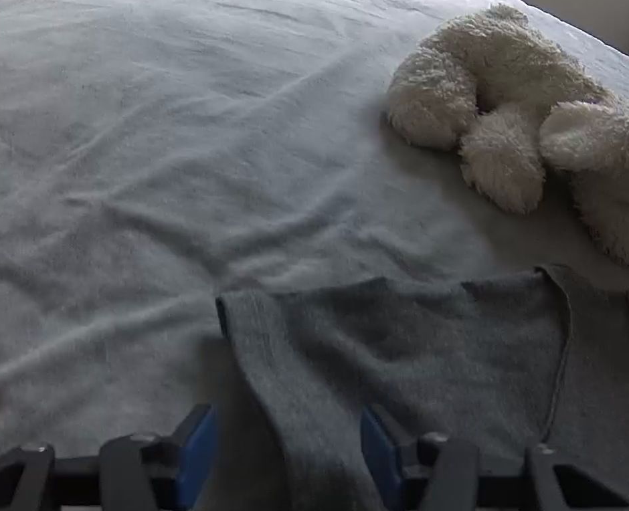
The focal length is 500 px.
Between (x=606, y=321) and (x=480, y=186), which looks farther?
(x=480, y=186)

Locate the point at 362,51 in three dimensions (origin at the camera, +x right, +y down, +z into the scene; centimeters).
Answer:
(5.1, -21.4, 49.3)

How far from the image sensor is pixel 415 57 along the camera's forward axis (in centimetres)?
39.8

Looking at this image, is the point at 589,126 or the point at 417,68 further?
the point at 417,68

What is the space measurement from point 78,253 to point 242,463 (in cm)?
13.4

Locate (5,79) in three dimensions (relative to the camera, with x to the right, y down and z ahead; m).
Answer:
(-0.255, -0.154, 0.344)

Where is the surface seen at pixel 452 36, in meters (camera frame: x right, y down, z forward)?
(0.122, -0.194, 0.400)

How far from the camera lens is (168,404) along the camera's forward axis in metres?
0.187

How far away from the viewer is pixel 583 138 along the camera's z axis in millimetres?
305

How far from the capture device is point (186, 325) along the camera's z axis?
0.710ft

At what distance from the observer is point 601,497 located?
0.227ft

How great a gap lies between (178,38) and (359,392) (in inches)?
15.43

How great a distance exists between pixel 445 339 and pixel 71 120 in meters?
0.282

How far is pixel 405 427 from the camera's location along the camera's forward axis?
0.665 feet

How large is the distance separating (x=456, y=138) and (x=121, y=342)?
0.280 metres

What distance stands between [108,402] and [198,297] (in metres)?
0.067

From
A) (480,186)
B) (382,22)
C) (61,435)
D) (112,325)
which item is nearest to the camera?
(61,435)

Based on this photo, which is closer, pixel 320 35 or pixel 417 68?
pixel 417 68

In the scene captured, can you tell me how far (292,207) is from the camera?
290 millimetres

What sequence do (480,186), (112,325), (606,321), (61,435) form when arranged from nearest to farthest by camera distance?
1. (61,435)
2. (112,325)
3. (606,321)
4. (480,186)

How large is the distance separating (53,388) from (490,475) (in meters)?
0.168

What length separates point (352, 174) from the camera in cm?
32.4

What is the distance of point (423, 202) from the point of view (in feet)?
1.060
